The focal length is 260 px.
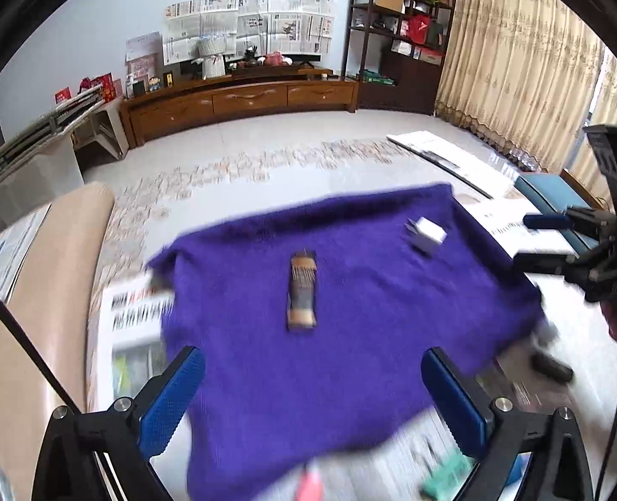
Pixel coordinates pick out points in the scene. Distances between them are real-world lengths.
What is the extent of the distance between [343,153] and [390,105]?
2241mm

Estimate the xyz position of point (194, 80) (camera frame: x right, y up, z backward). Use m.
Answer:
(-0.788, 1.206, -1.415)

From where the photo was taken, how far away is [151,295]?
0.221 metres

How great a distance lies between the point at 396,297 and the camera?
228 mm

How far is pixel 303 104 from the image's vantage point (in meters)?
1.834

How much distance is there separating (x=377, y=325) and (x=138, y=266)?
0.835ft

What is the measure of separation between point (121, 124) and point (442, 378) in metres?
2.095

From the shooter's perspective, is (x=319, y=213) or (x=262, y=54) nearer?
(x=319, y=213)

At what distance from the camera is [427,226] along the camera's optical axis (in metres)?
0.264

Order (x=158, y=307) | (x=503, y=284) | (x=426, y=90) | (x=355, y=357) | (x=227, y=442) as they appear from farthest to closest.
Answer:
1. (x=426, y=90)
2. (x=503, y=284)
3. (x=158, y=307)
4. (x=355, y=357)
5. (x=227, y=442)

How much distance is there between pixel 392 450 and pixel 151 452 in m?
0.162

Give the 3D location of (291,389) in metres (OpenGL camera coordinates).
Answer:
(-0.012, -0.099, -0.168)

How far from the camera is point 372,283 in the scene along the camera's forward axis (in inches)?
9.33

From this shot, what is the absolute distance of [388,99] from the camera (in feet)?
6.910

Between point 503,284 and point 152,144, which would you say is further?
point 152,144

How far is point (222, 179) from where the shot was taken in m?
0.367

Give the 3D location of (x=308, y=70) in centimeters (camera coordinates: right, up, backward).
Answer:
(-0.4, 138.9, -165.9)

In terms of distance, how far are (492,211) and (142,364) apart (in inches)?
20.25

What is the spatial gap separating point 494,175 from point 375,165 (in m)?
0.318

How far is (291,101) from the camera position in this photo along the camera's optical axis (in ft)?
5.860

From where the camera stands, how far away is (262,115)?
1792 millimetres

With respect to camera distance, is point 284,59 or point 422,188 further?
point 284,59

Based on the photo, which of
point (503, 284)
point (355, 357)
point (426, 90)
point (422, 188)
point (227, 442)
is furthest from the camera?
point (426, 90)
